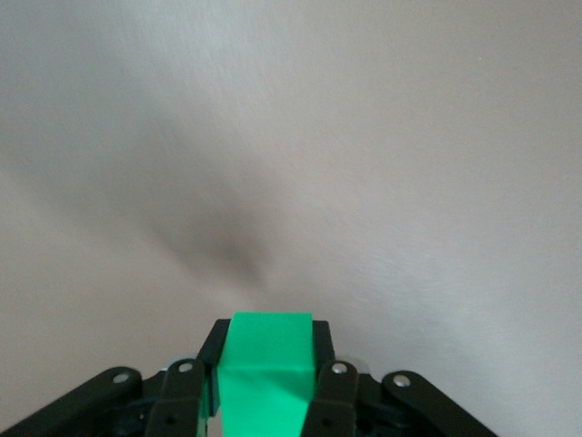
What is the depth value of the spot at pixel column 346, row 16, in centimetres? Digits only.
19.3

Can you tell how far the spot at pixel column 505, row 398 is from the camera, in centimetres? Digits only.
24.4

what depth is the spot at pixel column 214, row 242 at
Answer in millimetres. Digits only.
214

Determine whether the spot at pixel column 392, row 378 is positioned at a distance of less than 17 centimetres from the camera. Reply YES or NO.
YES.

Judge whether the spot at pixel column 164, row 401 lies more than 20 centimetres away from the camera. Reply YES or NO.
NO.

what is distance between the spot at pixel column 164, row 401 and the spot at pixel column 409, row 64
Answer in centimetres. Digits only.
20.1

